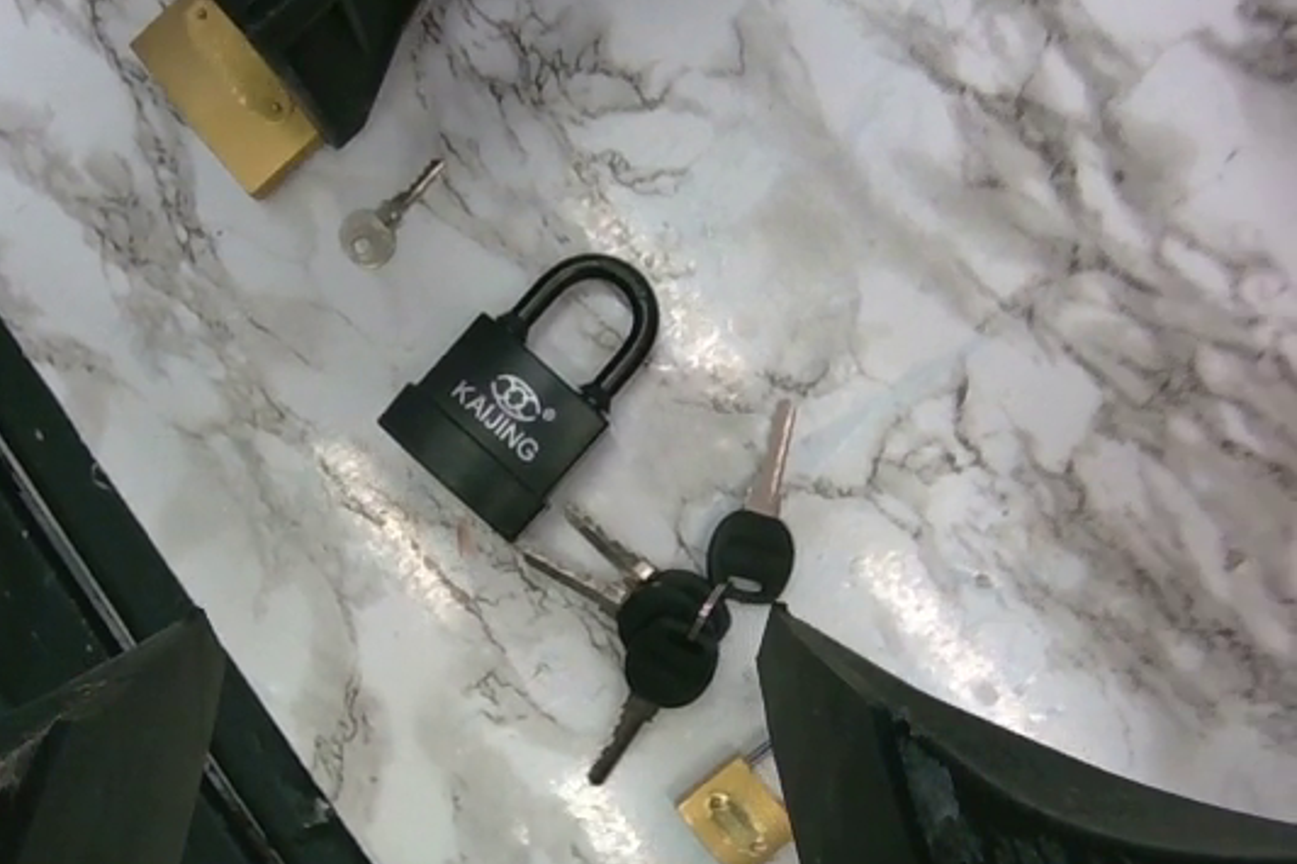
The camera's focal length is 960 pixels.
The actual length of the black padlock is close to 8.8cm.
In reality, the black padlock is 5.0cm wide.
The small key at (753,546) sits 29.2cm from the camera.
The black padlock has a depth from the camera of 28.5cm.
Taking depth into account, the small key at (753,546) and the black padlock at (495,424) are 8.7cm apart.
